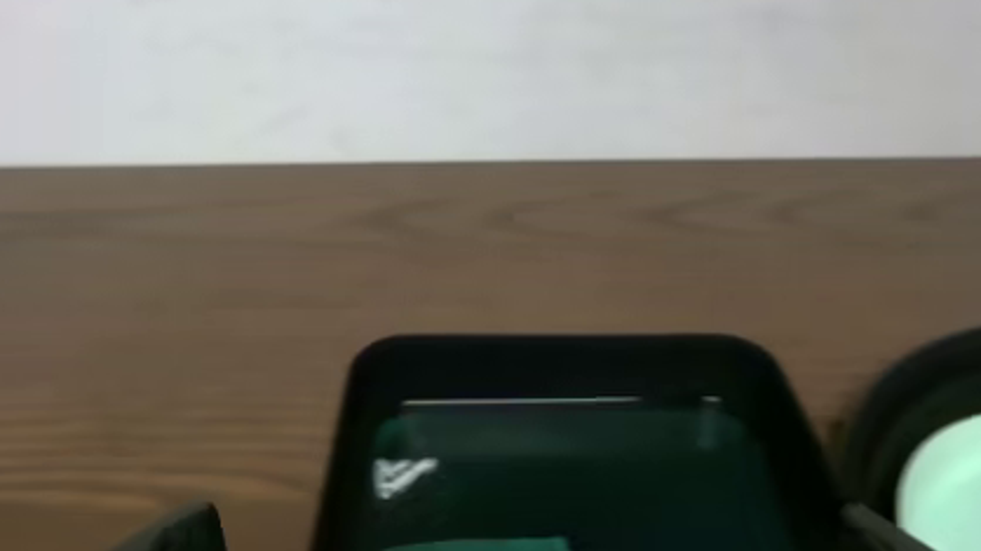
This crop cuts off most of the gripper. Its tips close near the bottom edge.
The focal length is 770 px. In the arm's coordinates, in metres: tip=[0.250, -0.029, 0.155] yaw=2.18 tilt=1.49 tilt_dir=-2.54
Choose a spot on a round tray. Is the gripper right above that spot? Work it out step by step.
Round tray: at (968, 381)
Where the gripper would land: below the image
Gap right in the image: about 0.231 m
Gap up in the image: about 0.241 m
Image right, in the arm's axes = (cos(yaw), sin(yaw)) = (cos(2.18), sin(2.18)) = (-0.572, 0.820)
Image up, in the arm's axes = (-sin(yaw), cos(yaw)) = (-0.820, -0.572)
Move = gap right * image right + gap up * image up = 0.231 * (-0.572, 0.820) + 0.241 * (-0.820, -0.572) = (-0.330, 0.052) m
New position = tip + move = (0.250, -0.029) + (-0.330, 0.052) = (-0.080, 0.023) m
Distance to move = sqrt((-0.330)^2 + 0.052^2) = 0.334 m
Lined up (within 0.02 m)? 0.334 >= 0.02, so no
